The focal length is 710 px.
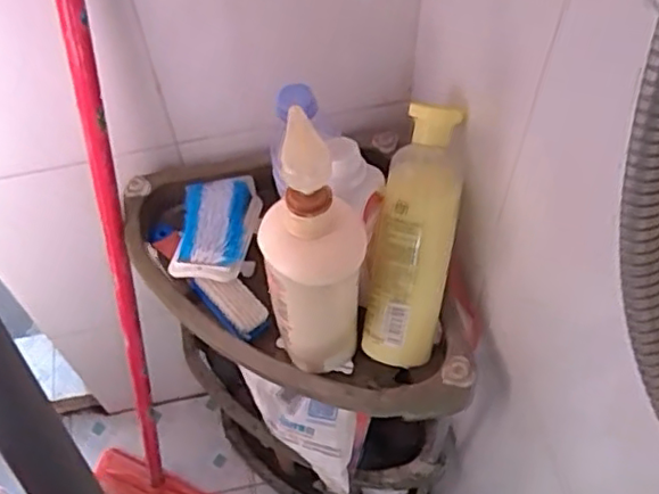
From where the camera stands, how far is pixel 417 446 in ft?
2.63

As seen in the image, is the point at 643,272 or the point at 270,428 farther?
the point at 270,428

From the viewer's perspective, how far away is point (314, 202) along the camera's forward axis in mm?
473

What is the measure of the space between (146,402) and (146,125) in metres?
0.37

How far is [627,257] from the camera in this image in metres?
0.25

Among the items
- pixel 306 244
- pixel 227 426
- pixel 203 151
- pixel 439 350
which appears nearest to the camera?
pixel 306 244

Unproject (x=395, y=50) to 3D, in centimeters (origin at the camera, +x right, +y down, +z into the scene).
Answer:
(6.5, -19.4, 70.4)

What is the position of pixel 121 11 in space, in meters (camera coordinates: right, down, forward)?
(-0.175, -0.198, 0.589)

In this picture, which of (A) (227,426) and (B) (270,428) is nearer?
(B) (270,428)

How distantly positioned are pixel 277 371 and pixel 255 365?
20mm

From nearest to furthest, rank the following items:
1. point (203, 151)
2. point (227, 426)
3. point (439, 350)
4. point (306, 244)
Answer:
point (306, 244) < point (439, 350) < point (203, 151) < point (227, 426)

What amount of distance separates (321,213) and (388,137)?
0.26 metres

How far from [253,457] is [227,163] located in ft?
1.87

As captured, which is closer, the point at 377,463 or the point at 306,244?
the point at 306,244

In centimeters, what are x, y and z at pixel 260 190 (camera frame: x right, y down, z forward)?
(-7.2, -5.8, 72.8)

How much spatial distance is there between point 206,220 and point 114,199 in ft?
0.28

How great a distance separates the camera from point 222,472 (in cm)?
111.3

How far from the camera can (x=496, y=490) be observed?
87.2cm

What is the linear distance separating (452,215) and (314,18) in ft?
0.87

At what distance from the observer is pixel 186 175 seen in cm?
70.8

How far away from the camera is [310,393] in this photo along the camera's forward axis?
1.946 feet

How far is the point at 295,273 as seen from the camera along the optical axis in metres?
0.49

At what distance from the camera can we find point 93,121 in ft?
1.92
